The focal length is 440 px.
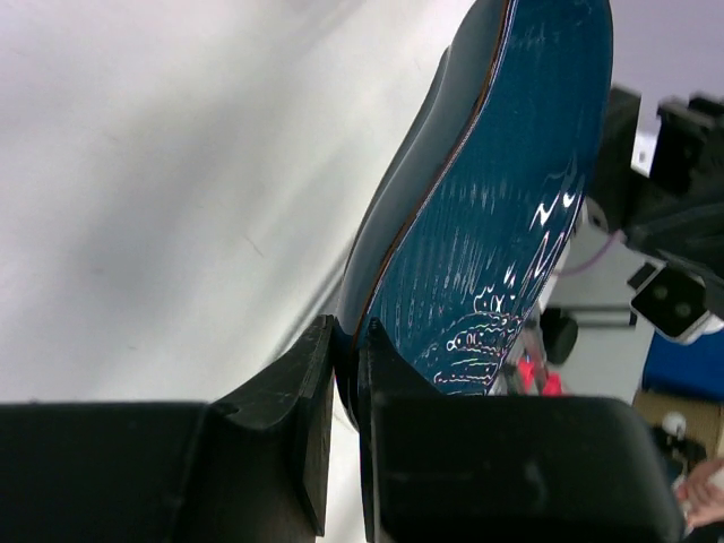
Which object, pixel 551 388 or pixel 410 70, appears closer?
pixel 410 70

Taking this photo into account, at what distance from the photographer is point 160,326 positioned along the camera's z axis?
0.987 feet

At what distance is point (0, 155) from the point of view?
21.6 centimetres

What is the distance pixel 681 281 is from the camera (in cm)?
30.1

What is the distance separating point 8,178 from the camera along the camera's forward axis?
8.67 inches

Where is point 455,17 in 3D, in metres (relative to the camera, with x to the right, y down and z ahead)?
(0.105, -0.302, 0.509)

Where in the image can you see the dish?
[498, 204]

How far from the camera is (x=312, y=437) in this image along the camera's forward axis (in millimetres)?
87

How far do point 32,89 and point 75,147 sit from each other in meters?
0.032

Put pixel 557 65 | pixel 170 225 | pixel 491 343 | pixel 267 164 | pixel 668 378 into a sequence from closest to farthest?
pixel 557 65 → pixel 491 343 → pixel 170 225 → pixel 267 164 → pixel 668 378

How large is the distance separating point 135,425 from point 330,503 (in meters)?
0.535

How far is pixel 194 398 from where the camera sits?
1.098 ft

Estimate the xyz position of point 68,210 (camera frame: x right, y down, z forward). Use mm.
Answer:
(-165, -37, 244)

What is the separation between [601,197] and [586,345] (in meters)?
2.159

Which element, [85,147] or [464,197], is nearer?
[464,197]

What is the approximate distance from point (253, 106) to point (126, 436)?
0.328 m

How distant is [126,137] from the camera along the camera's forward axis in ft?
0.849

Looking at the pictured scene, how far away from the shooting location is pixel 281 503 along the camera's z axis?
0.065 m
